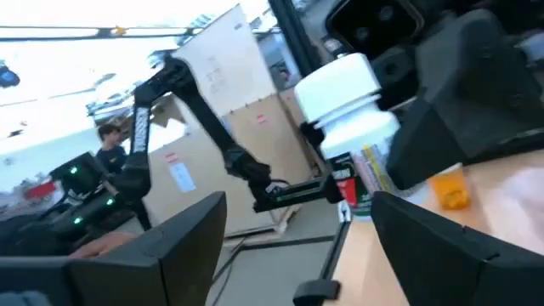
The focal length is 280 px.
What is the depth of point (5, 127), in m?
2.720
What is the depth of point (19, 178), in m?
2.741
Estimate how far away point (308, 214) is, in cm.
249.3
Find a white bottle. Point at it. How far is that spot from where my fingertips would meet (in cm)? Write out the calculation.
Where the fingertips would meet: pixel (299, 201), depth ~ 10.9 cm
White bottle: pixel (337, 92), depth ~ 11.7 cm
Ahead = object depth - fingertip depth = 11.7 - 10.9 = 0.8 cm
Right of the fingertips ~ 1.7 cm
Down from the fingertips ~ -4.5 cm
Total distance = sqrt(ahead**2 + right**2 + down**2) = sqrt(0.8**2 + 1.7**2 + (-4.5)**2) = 4.9 cm
